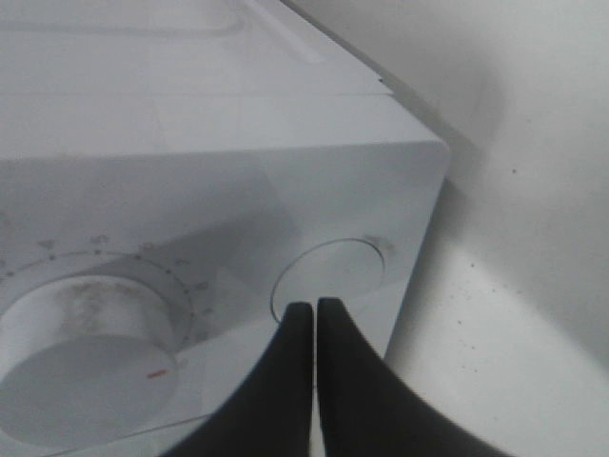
Operator: Along the viewing direction, how far away is point (x=16, y=102)?
Robot: Around 3.9 inches.
Operator: Which of these is closer to the viewer: point (x=304, y=42) or point (x=65, y=16)?
Robot: Should be point (x=65, y=16).
Operator: please estimate depth for point (x=364, y=178)
Robot: 4.6 inches, roughly.
